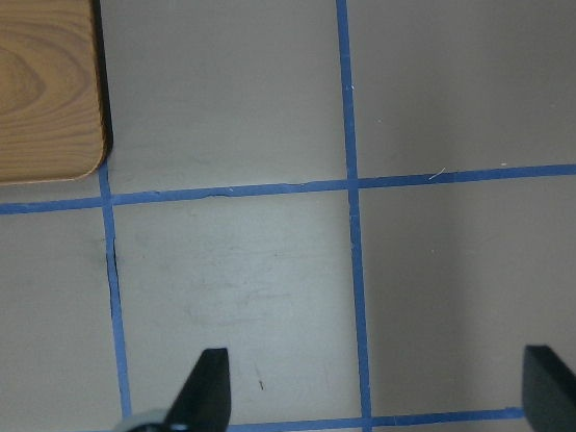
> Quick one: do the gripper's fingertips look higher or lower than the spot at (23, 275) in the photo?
Lower.
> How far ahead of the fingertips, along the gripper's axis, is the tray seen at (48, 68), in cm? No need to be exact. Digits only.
32
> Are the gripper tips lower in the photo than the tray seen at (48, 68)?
Yes.
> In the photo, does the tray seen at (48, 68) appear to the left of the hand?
Yes.
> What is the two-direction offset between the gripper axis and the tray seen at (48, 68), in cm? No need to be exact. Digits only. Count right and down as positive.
(-29, -14)
